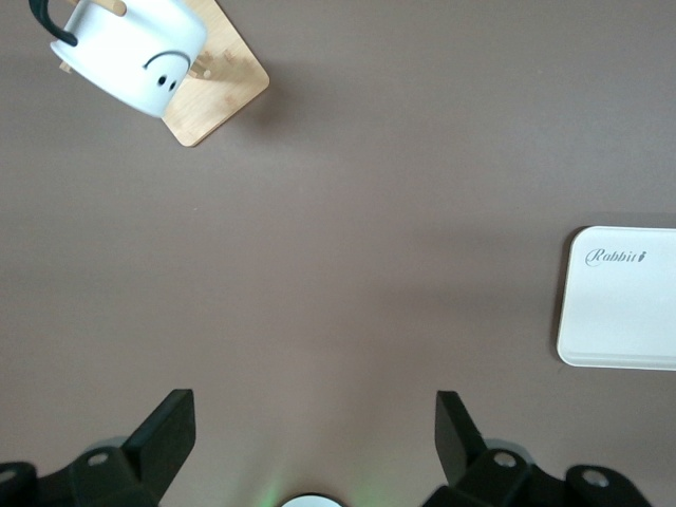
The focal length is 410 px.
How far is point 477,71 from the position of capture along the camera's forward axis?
22.43 inches

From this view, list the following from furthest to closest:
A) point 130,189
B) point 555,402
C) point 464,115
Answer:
point 555,402, point 130,189, point 464,115

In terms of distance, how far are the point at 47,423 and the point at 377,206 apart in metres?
0.675

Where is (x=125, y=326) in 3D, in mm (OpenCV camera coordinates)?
(-352, 112, 662)

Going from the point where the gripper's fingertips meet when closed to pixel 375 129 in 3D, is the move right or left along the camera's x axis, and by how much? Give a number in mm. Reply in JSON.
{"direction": "right", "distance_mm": 59}

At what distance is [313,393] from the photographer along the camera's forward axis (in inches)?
26.51

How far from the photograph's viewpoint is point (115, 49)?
0.291 metres

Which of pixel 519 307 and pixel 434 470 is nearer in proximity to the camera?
pixel 519 307

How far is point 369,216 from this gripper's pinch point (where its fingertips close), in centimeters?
47.0

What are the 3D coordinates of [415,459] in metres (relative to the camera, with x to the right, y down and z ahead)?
(0.126, 0.343, 0.691)

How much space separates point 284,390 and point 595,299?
1.671 ft

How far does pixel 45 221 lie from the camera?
2.077 ft

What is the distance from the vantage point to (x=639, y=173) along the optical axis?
1.930 ft

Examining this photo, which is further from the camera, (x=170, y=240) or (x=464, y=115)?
(x=170, y=240)

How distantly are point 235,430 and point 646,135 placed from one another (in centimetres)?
78.1

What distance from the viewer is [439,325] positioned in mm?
643

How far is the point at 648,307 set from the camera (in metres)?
0.623

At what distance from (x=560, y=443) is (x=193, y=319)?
63.7cm

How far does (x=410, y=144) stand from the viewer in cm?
59.2

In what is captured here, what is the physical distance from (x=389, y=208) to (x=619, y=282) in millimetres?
369

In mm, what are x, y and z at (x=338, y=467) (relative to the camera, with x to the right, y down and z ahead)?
(-5, 359, 699)

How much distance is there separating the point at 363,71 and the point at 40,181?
516mm

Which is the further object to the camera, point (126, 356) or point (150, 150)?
point (126, 356)

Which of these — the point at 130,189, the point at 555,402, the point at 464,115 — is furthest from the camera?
the point at 555,402

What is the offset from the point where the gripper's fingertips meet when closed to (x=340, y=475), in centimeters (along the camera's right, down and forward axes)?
(0.9, 31.3, 53.7)

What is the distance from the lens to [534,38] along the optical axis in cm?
55.9

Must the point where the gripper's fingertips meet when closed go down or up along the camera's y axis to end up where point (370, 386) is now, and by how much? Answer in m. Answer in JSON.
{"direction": "down", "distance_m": 0.147}
